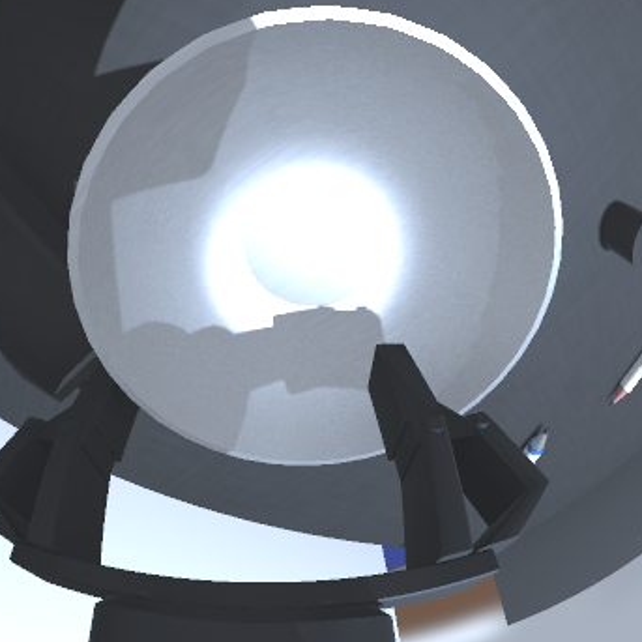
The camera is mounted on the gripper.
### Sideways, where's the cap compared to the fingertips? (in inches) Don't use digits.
right: seven inches

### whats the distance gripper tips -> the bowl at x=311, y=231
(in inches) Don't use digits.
two inches

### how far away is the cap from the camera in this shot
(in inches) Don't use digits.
four inches

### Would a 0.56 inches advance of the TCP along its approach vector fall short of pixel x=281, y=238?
yes

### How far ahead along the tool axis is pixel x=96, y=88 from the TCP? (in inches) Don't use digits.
one inch

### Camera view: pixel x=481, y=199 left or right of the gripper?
right

